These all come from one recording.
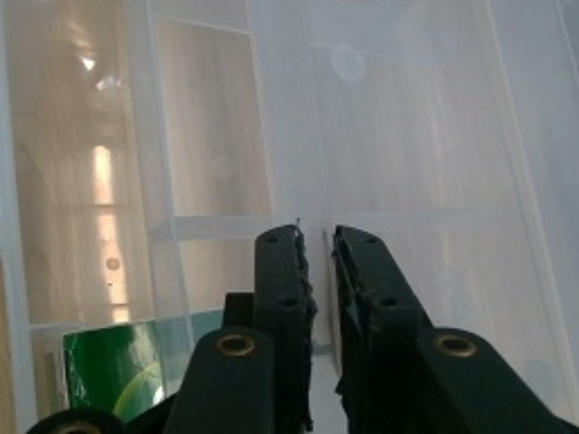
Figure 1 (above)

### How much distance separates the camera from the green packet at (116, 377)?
It's roughly 17.4cm from the lens.

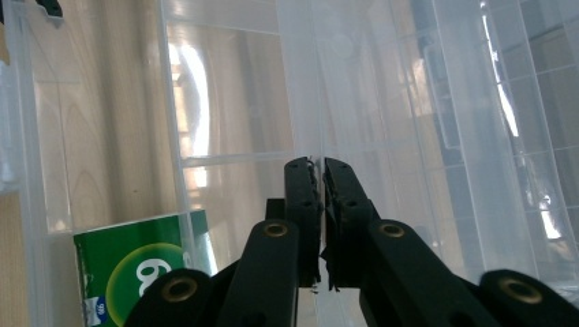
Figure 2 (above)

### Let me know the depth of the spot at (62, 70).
About 24.1cm from the camera.

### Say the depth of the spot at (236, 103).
About 30.3cm from the camera.

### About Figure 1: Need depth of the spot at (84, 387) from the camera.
16.8cm or so.

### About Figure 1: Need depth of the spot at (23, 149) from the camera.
About 25.1cm.

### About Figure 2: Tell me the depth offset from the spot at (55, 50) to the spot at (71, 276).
Estimated -7.3cm.

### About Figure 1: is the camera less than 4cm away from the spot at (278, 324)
no

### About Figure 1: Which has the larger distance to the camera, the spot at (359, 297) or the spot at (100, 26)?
The spot at (100, 26).

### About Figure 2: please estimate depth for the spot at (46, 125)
The spot at (46, 125) sits about 23.0cm away.

